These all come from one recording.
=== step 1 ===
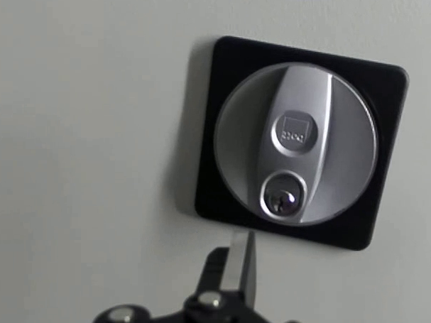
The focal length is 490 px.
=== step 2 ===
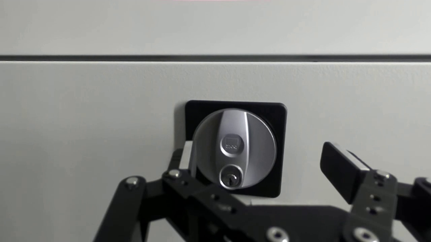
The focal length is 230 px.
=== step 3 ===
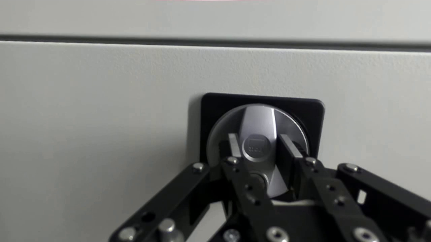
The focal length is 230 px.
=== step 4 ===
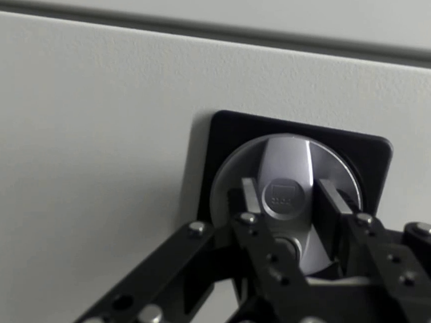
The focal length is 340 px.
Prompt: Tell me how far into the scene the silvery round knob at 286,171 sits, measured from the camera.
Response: 172 millimetres

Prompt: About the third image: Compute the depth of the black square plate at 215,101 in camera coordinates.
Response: 181 millimetres

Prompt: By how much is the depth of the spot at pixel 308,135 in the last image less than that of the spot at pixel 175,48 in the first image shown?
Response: 75 millimetres

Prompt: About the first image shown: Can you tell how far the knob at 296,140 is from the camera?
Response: 223 millimetres

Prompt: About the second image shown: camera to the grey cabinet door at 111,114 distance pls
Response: 238 millimetres

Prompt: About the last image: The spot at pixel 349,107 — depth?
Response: 170 millimetres

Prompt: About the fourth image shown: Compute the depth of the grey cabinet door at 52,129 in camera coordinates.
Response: 208 millimetres

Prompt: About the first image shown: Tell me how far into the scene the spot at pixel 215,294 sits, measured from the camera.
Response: 114 millimetres

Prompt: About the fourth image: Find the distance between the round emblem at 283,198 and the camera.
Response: 172 millimetres

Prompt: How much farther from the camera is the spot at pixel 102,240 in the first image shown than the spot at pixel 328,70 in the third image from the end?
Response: 78 millimetres

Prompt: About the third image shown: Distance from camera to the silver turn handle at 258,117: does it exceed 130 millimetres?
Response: Yes

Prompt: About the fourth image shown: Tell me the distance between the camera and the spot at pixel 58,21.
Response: 194 millimetres

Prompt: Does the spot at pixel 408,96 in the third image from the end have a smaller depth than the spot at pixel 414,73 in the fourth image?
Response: No

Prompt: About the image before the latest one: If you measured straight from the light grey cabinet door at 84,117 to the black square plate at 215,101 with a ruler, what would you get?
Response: 123 millimetres

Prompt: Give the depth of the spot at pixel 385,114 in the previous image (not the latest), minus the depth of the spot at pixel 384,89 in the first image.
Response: -56 millimetres

